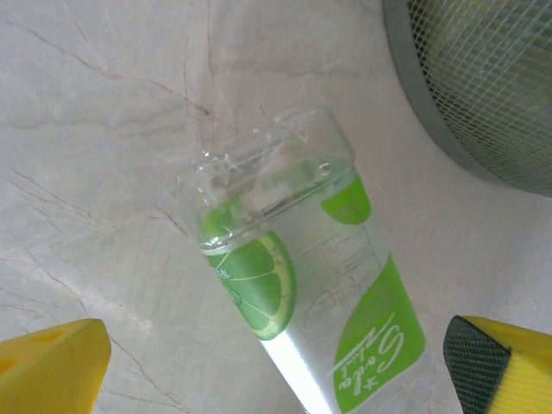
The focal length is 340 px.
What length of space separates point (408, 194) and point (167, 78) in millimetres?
123

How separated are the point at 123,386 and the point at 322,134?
0.476 ft

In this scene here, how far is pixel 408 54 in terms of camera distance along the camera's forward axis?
0.138 m

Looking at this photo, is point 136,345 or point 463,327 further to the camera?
point 136,345

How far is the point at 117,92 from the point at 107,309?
0.089m

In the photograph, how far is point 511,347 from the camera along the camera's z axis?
0.070 m

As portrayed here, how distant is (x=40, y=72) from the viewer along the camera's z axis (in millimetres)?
120

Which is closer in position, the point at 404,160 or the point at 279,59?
the point at 279,59

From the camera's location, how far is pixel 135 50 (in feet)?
0.413

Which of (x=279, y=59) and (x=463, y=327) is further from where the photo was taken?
(x=279, y=59)

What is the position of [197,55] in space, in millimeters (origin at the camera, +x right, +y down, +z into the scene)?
(-29, -60, 132)

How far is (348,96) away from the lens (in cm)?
15.1

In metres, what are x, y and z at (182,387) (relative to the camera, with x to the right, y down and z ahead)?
(-0.043, 0.085, 0.160)

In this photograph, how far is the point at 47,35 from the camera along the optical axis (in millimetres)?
118

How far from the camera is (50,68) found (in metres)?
0.120

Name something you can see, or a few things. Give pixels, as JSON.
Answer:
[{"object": "green lime label", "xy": [292, 285]}]

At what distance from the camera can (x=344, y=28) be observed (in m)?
0.144

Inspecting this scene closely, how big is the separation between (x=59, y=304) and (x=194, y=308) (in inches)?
2.16
